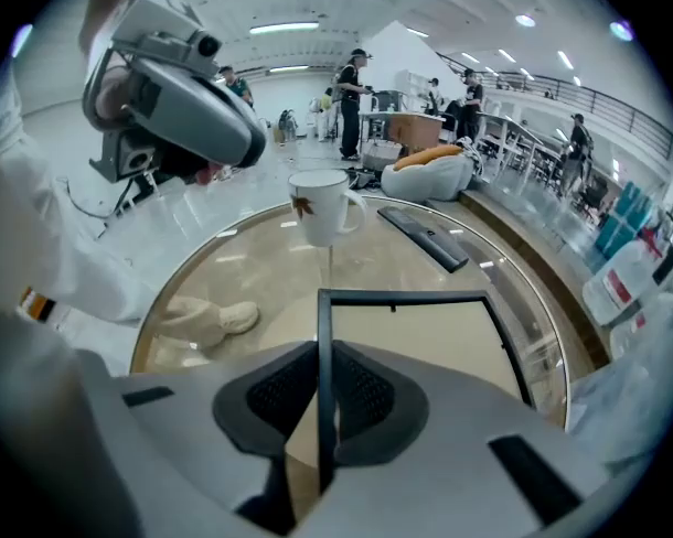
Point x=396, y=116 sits 1.54 metres from the camera.
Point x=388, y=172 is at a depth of 1.23 metres.
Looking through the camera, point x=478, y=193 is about 1.10 metres away.
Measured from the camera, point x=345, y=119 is 1.91 metres away.
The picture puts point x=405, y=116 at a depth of 1.41 metres.
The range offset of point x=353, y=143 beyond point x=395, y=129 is 0.53 metres.
